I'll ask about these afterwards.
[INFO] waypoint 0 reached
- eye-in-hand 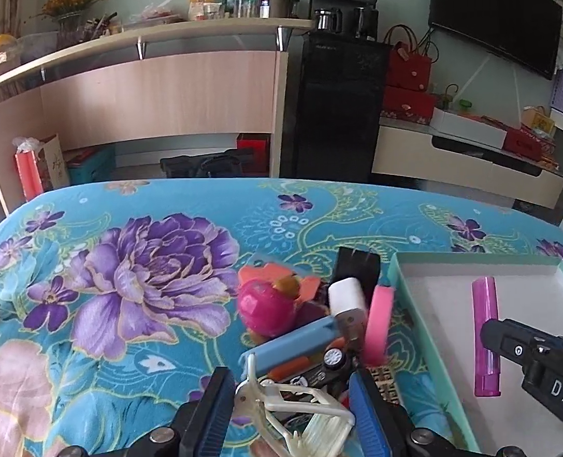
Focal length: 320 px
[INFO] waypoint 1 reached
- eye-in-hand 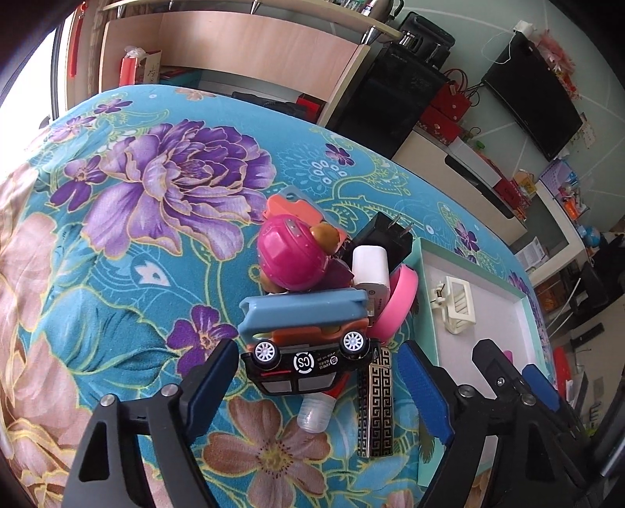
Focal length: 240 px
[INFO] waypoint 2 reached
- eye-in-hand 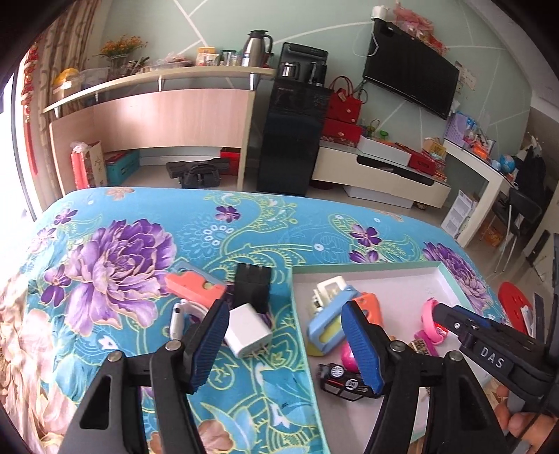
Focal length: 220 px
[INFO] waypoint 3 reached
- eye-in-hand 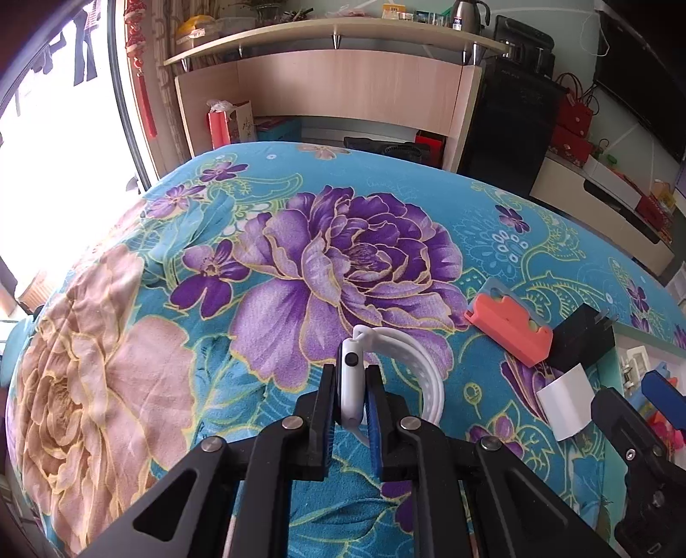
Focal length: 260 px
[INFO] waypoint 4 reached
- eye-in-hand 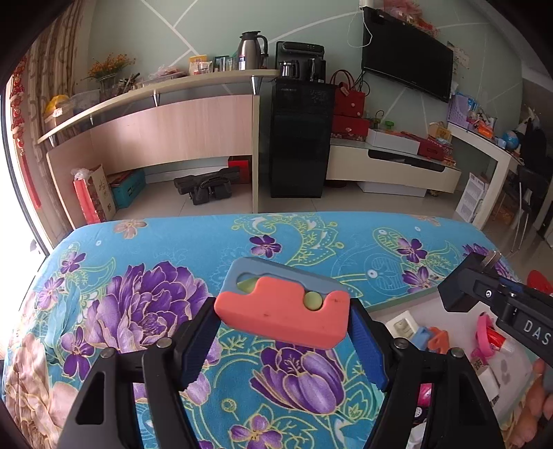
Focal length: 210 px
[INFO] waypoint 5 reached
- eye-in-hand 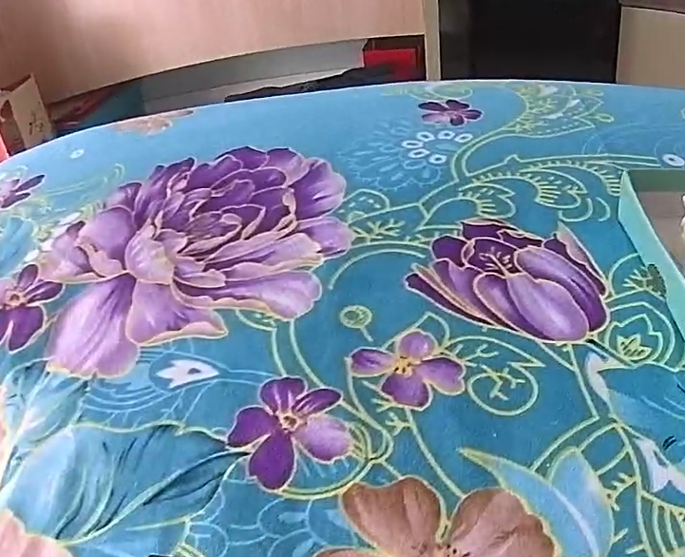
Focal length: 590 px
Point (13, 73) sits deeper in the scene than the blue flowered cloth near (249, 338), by 121.7 cm.
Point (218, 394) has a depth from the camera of 22.6 cm.
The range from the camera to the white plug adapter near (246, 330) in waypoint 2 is 19.1 cm.
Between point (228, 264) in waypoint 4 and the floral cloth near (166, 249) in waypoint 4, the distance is 10.9 cm.
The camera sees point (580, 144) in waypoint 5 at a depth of 35.3 cm.
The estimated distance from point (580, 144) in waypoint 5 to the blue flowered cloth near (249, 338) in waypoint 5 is 24.6 cm.
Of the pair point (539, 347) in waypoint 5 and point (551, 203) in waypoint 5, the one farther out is point (551, 203) in waypoint 5.
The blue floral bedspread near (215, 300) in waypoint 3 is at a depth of 17.3 cm.
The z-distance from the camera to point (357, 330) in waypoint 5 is 24.8 cm.
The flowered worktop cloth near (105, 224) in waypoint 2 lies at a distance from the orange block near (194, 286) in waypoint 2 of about 23.8 cm.
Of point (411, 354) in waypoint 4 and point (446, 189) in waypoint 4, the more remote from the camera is point (446, 189) in waypoint 4.
